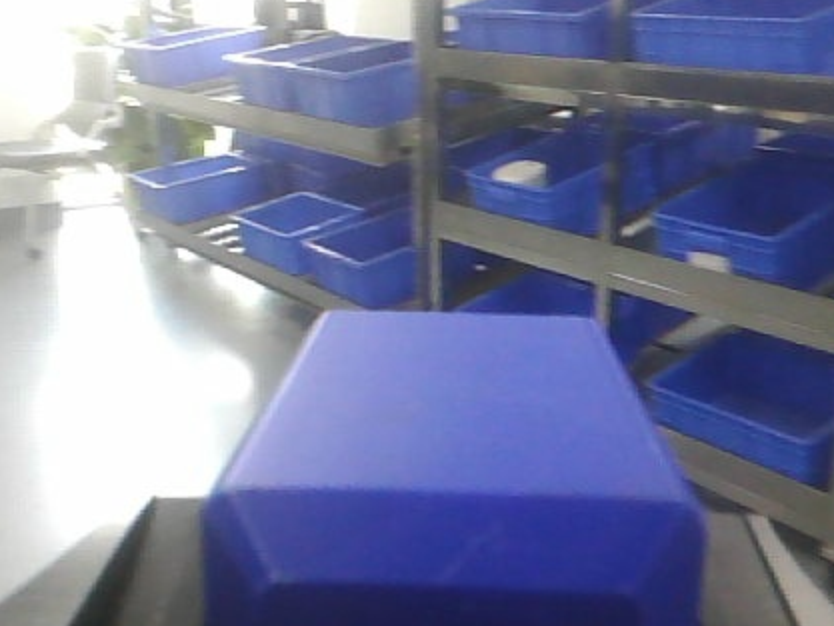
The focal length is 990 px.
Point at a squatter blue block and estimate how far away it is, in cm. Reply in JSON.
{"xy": [455, 521], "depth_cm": 8.1}
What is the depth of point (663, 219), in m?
2.040
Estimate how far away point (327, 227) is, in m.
2.900
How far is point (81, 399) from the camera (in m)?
2.818
